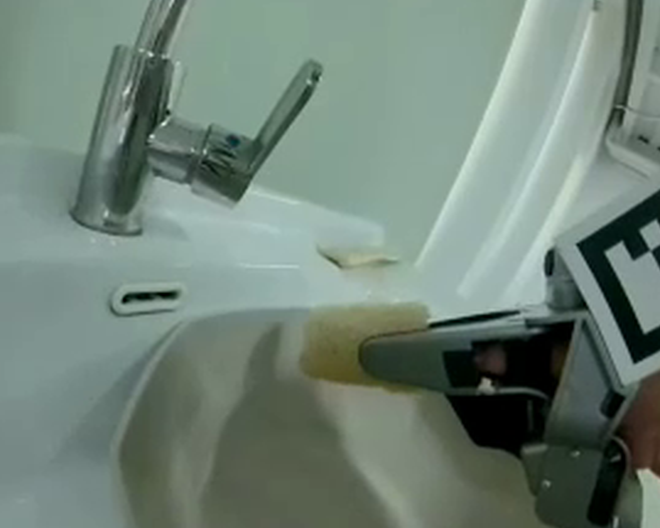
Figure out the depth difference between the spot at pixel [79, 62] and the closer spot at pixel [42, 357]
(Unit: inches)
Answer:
6.8 inches
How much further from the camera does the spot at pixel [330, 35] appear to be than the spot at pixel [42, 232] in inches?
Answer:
17.2 inches
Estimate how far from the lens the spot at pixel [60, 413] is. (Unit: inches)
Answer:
5.9 inches
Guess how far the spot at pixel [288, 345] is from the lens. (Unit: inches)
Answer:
10.8 inches
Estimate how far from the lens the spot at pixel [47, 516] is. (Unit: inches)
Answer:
5.1 inches
